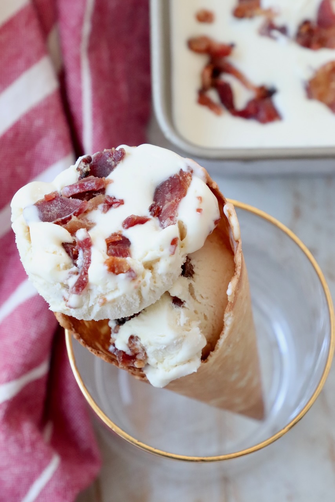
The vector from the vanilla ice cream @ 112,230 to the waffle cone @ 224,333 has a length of 48 mm.
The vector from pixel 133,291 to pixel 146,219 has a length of 22 mm.
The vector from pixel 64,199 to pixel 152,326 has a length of 47 mm.
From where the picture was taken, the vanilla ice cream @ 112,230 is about 217 mm away.
